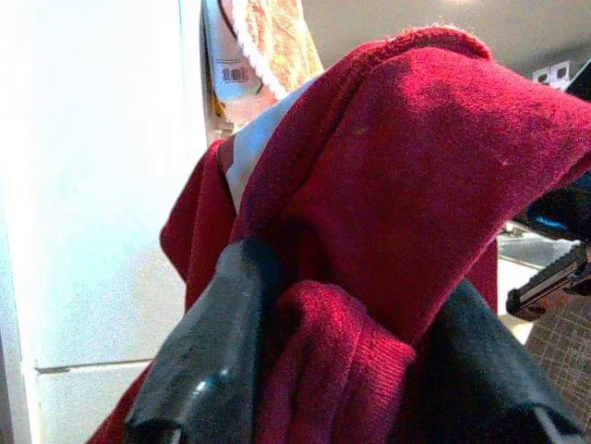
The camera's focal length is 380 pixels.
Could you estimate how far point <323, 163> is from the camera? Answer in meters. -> 0.086 m, roughly.
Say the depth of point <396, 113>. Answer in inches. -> Maybe 3.0 in.
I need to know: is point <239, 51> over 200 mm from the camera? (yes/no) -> yes
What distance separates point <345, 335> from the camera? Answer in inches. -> It's roughly 2.4 in from the lens.
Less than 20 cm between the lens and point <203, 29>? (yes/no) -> no
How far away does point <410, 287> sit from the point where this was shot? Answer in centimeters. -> Close to 6.7 cm.
